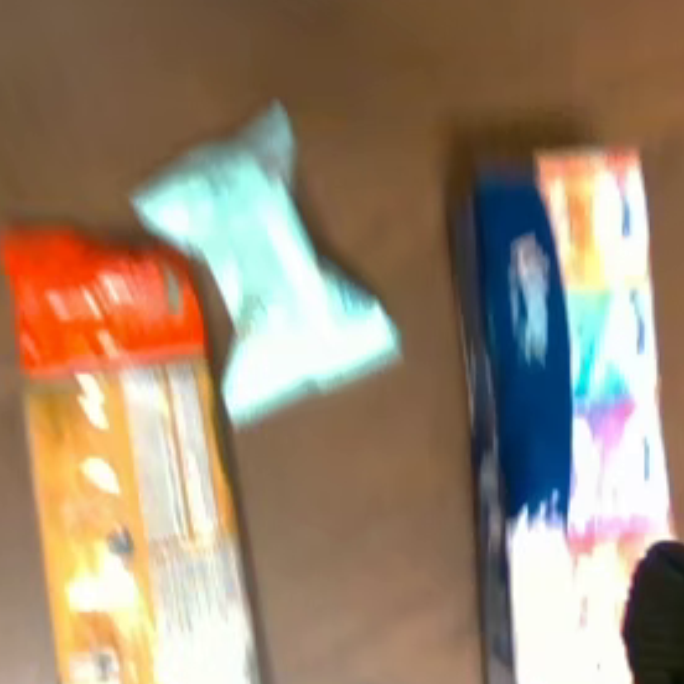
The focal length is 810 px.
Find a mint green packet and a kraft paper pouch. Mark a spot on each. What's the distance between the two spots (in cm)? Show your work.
Mint green packet: pixel (313, 328), depth ≈ 35.7 cm
Kraft paper pouch: pixel (154, 643), depth ≈ 34.3 cm
Offset across the image ≈ 15.1 cm
Depth offset = 35.7 − 34.3 = 1.4 cm
Total distance = √(offset across the image² + depth offset²) = √(15.1² + 1.4²) = 15.2 cm
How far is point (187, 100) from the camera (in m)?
0.410
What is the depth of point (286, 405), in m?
0.389
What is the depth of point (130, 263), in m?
0.362
